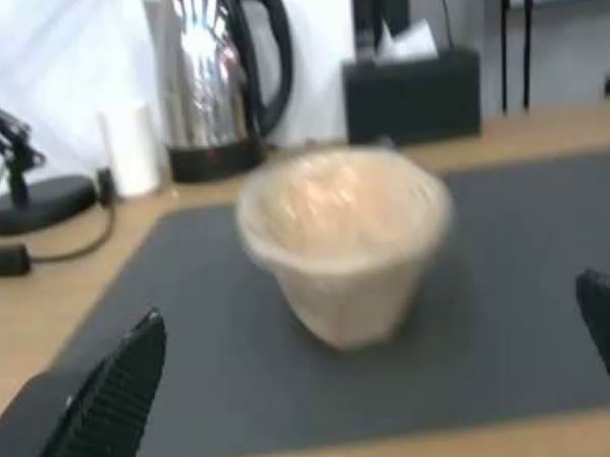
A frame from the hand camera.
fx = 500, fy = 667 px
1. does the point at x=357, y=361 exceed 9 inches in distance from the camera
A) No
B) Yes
B
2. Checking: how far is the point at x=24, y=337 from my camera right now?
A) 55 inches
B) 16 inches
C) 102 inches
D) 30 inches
B
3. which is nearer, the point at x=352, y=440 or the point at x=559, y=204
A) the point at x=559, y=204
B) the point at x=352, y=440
B
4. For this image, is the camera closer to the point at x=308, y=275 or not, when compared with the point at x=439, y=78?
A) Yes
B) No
A
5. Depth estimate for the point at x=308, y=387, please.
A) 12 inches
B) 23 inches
A
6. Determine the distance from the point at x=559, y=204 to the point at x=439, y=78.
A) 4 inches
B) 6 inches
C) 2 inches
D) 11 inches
D
